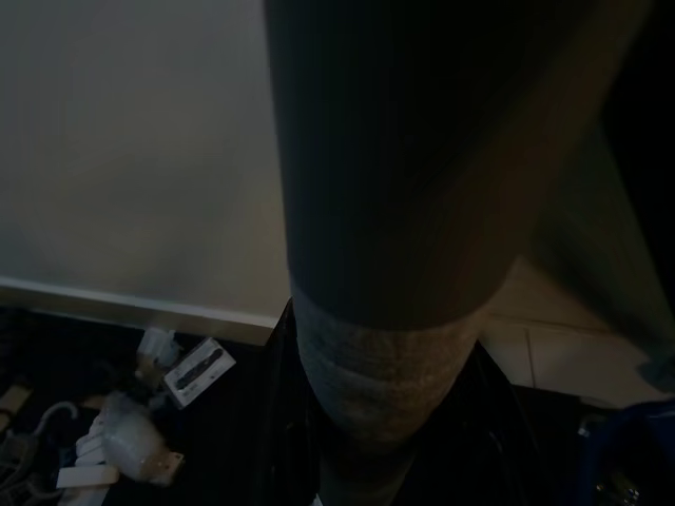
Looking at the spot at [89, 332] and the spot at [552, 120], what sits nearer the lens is the spot at [552, 120].
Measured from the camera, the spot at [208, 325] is 808 mm away.
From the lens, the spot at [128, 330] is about 854 mm away.
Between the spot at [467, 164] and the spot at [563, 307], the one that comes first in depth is the spot at [467, 164].
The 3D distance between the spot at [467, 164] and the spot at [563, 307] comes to 967 mm.
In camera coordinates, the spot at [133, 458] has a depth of 652 mm.
